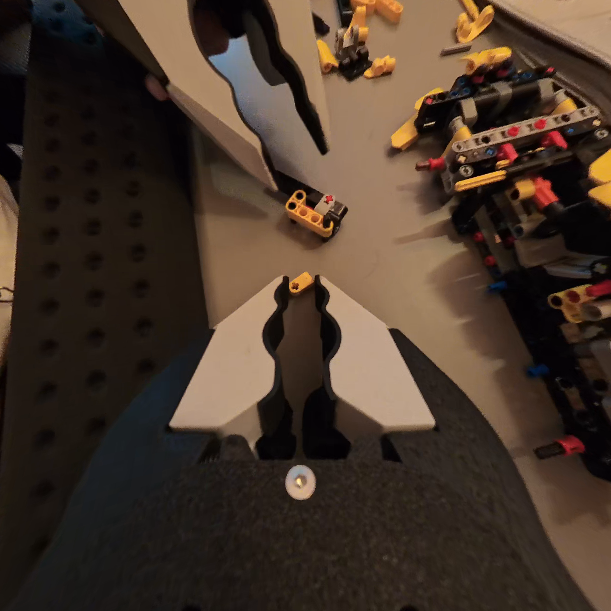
<question>In terms of depth, which comes first from the camera: point (x=188, y=287) or point (x=200, y=208)? Tell me briefly.</question>
<answer>That's point (x=188, y=287).</answer>
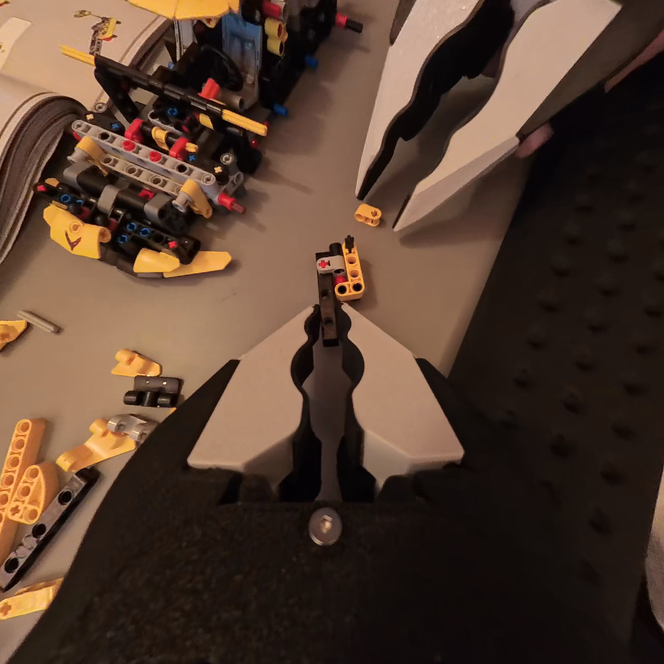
<question>In terms of depth, which comes first from the camera: point (x=520, y=206) or point (x=436, y=432)? Tell me briefly.</question>
<answer>That's point (x=436, y=432).</answer>
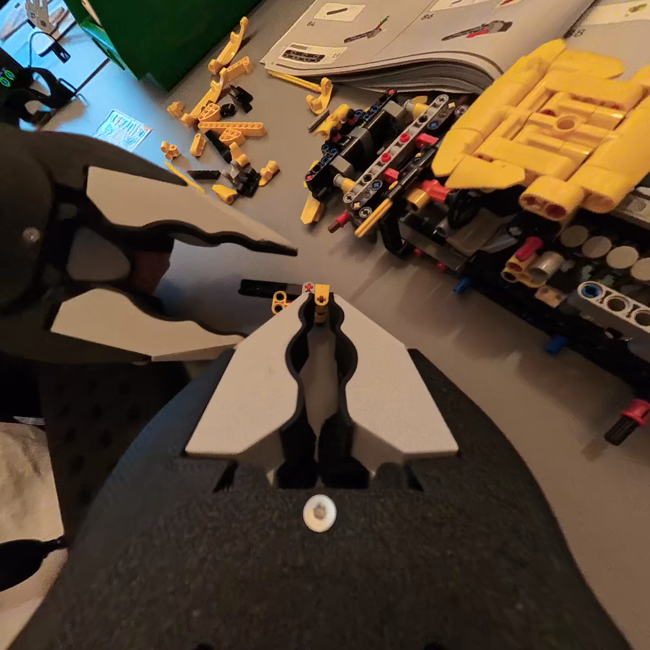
<question>In terms of depth, which comes first from the camera: point (x=453, y=1) or point (x=536, y=45)? Tell me briefly.</question>
<answer>That's point (x=536, y=45).</answer>
